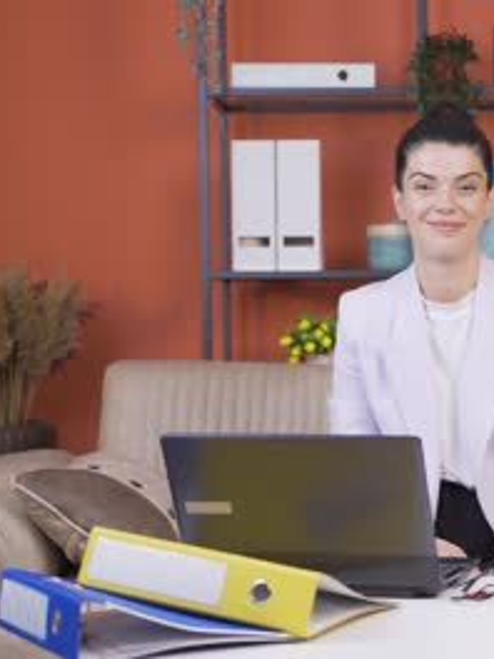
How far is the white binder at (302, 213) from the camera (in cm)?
407.4
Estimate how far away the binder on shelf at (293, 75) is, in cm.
414.5
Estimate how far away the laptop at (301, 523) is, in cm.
166.1
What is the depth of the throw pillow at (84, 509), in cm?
289.9
